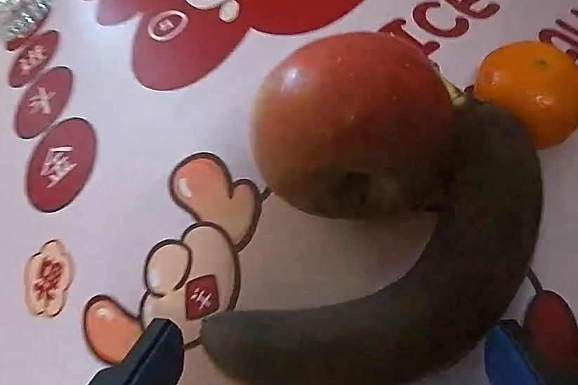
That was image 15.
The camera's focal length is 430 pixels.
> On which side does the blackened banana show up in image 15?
right
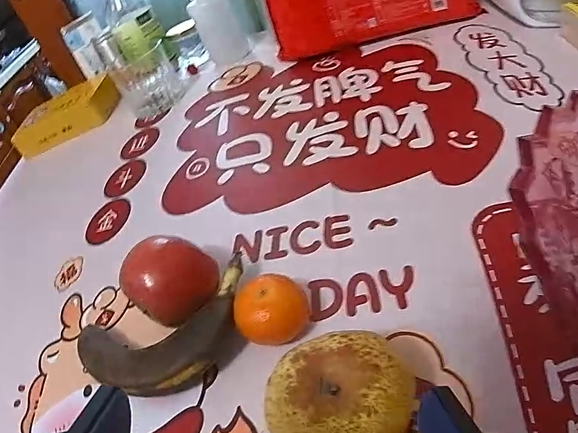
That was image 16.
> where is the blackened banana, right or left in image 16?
left
